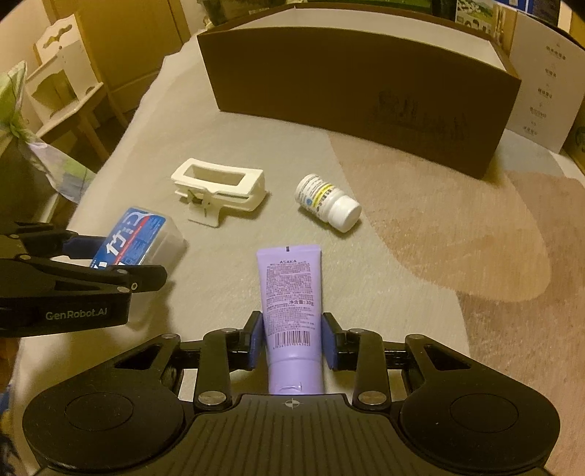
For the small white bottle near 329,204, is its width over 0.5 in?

Yes.

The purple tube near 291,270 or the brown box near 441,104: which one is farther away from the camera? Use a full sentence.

In terms of distance to the camera, between the purple tube near 291,270 and the brown box near 441,104 the larger belongs to the brown box.

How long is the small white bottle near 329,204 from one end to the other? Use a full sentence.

Measured end to end, the small white bottle near 329,204 is approximately 2.0 in.

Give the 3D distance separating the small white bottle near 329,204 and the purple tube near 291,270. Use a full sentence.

In the real scene, the small white bottle near 329,204 and the purple tube near 291,270 are separated by 2.5 in, point to point.

